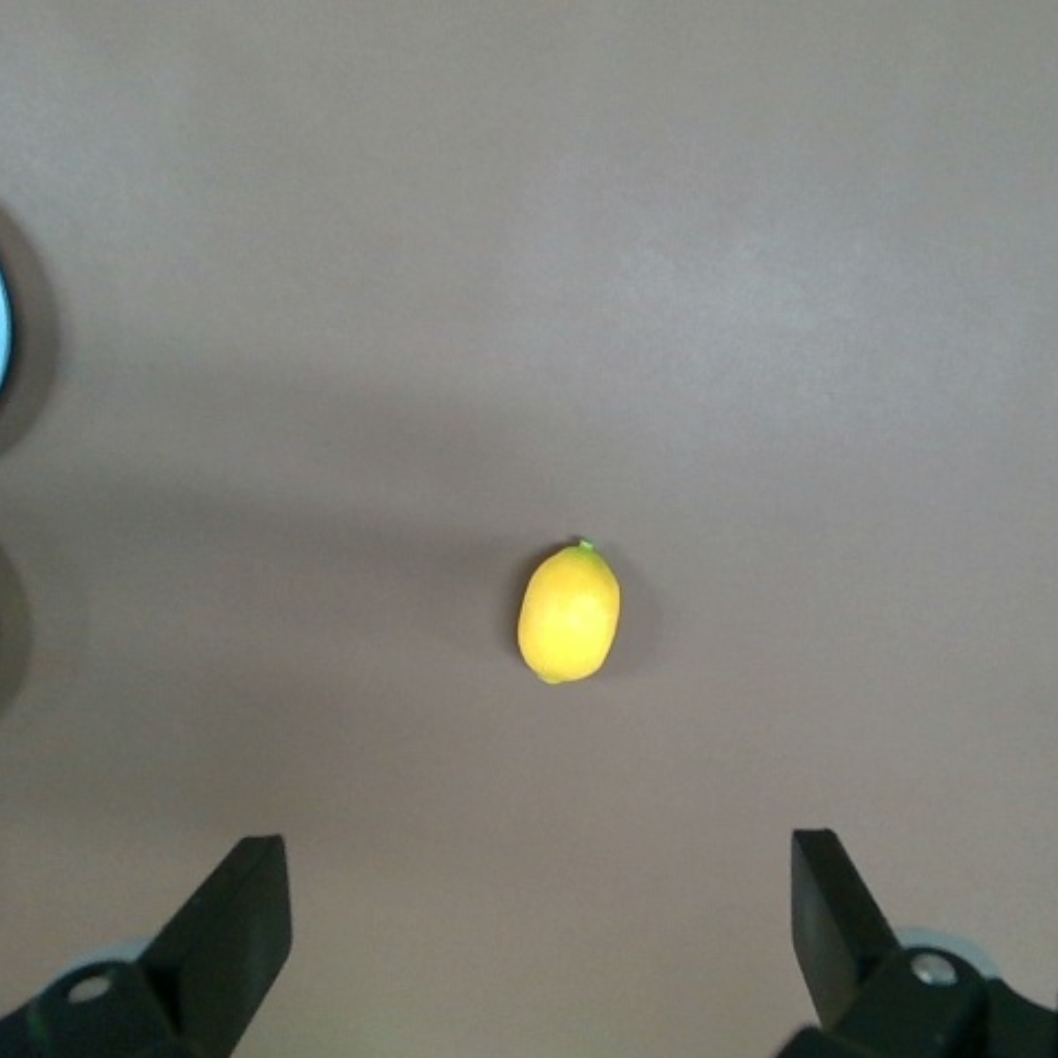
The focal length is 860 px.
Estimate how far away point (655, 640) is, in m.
0.580
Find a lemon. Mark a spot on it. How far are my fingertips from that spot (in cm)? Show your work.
Where the fingertips would meet: pixel (542, 843), depth ≈ 16.4 cm
Lemon: pixel (571, 607), depth ≈ 51.8 cm
Forward = object depth - fingertip depth = 51.8 - 16.4 = 35.4 cm
Right of the fingertips ≈ -0.5 cm
Down from the fingertips ≈ -1.4 cm
Total distance = √(forward² + right² + down²) = √(35.4² + (-0.5)² + (-1.4)²) = 35.4 cm
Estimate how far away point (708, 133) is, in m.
0.514
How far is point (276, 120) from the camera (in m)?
0.509
